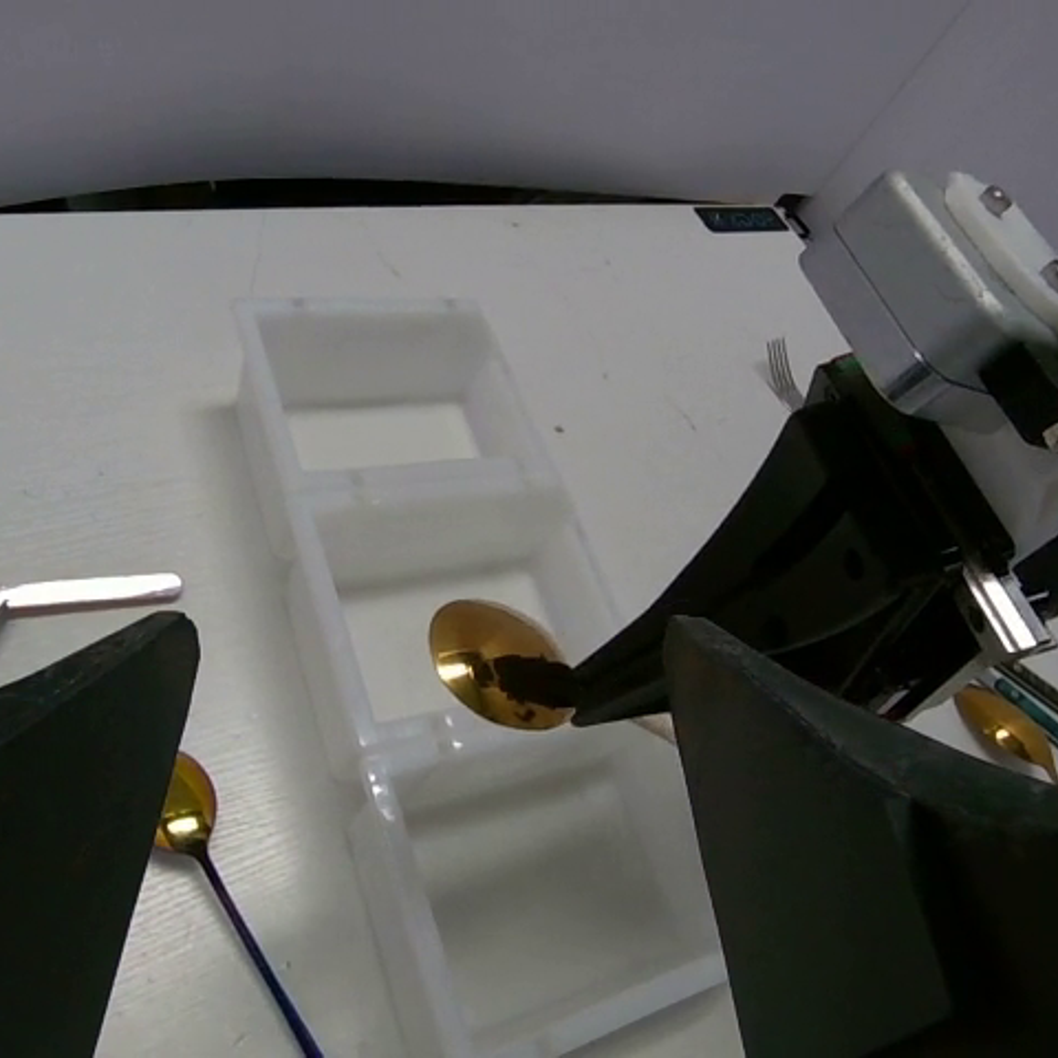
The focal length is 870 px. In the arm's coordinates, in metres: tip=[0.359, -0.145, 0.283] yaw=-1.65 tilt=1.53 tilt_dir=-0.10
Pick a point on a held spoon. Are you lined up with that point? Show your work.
Held spoon: at (494, 657)
Where the gripper would land if it went straight down: (226, 945)
Offset right in the picture ≈ 0.037 m
Offset up in the picture ≈ 0.034 m
Picture right, in the arm's axes = (cos(yaw), sin(yaw)) = (cos(-1.65), sin(-1.65)) = (-0.079, -0.997)
Picture up, in the arm's axes = (-sin(yaw), cos(yaw)) = (0.997, -0.079)
Move = offset right × picture right + offset up × picture up = 0.037 × (-0.079, -0.997) + 0.034 × (0.997, -0.079) = (0.031, -0.040) m
Goal = tip + move = (0.359, -0.145) + (0.031, -0.040) = (0.390, -0.185) m
Distance to move = √(0.031² + (-0.040)²) = 0.051 m
Lined up (within 0.02 m)? 0.051 ≥ 0.02, so no
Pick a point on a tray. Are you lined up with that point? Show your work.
Tray: at (265, 441)
Where the gripper would land if it went straight down: (226, 945)
Offset right in the picture ≈ -0.024 m, ignoring height (the point only appears right of the landing spot because of the viewpoint)
Offset up in the picture ≈ 0.204 m
Picture right, in the arm's axes = (cos(yaw), sin(yaw)) = (cos(-1.65), sin(-1.65)) = (-0.079, -0.997)
Picture up, in the arm's axes = (-sin(yaw), cos(yaw)) = (0.997, -0.079)
Move = offset right × picture right + offset up × picture up = -0.024 × (-0.079, -0.997) + 0.204 × (0.997, -0.079) = (0.205, 0.008) m
Goal = tip + move = (0.359, -0.145) + (0.205, 0.008) = (0.564, -0.137) m
Distance to move = √(0.205² + 0.008²) = 0.205 m
Lined up (within 0.02 m)? 0.205 ≥ 0.02, so no
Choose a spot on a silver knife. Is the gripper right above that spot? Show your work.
Silver knife: at (14, 598)
Where the gripper would land if it went straight down: (226, 945)
Offset right in the picture ≈ -0.120 m
Offset up in the picture ≈ 0.136 m
Picture right, in the arm's axes = (cos(yaw), sin(yaw)) = (cos(-1.65), sin(-1.65)) = (-0.079, -0.997)
Picture up, in the arm's axes = (-sin(yaw), cos(yaw)) = (0.997, -0.079)
Move = offset right × picture right + offset up × picture up = -0.120 × (-0.079, -0.997) + 0.136 × (0.997, -0.079) = (0.145, 0.109) m
Goal = tip + move = (0.359, -0.145) + (0.145, 0.109) = (0.504, -0.036) m
Distance to move = √(0.145² + 0.109²) = 0.181 m
Lined up (within 0.02 m)? 0.181 ≥ 0.02, so no
